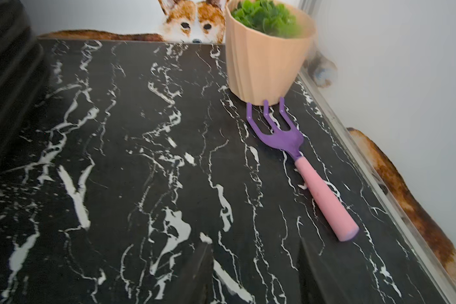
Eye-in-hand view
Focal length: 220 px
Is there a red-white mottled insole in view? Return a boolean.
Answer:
false
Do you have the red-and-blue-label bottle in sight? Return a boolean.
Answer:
false
